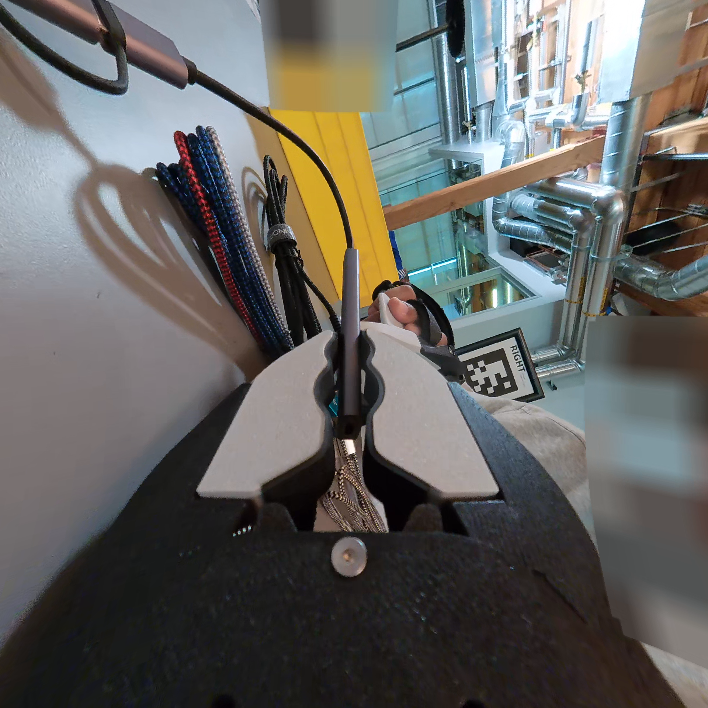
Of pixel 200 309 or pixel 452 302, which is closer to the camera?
pixel 200 309

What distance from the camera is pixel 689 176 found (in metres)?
2.471

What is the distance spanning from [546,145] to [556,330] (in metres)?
2.177

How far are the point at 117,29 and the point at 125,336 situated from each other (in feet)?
0.282

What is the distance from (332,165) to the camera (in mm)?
383

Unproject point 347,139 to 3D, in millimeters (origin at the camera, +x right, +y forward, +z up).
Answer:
(-8, 366, 264)

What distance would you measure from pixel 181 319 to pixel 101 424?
0.162ft

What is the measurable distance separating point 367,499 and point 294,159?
16.23 inches

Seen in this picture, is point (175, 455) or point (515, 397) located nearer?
point (175, 455)

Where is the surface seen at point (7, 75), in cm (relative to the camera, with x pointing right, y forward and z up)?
(-8.8, 7.5, 7.1)

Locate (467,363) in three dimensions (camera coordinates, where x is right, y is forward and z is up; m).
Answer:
(0.386, 1.014, -0.033)

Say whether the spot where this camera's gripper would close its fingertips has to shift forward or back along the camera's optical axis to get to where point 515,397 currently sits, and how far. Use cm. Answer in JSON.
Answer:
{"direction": "forward", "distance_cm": 85.5}

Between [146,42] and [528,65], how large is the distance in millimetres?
5070

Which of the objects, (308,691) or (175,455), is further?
(175,455)

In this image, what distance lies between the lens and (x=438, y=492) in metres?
0.064

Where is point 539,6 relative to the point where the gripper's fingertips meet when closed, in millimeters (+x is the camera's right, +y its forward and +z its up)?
(1937, 2958, 3620)

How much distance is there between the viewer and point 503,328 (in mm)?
3312

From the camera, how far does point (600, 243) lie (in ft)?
7.508

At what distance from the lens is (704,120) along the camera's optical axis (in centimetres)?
220.2

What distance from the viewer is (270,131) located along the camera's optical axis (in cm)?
33.6

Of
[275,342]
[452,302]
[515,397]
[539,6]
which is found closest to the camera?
[275,342]

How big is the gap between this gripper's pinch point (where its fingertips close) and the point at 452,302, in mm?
5156

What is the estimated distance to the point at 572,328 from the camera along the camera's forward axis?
2.963 metres

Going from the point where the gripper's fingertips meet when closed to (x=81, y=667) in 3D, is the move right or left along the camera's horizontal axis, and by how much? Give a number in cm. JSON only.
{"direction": "left", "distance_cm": 3.5}

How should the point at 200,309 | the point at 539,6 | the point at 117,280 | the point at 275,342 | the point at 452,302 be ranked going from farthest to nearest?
the point at 452,302 > the point at 539,6 > the point at 275,342 > the point at 200,309 > the point at 117,280

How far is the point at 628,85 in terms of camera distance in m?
1.900

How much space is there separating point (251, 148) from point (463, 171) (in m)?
5.857
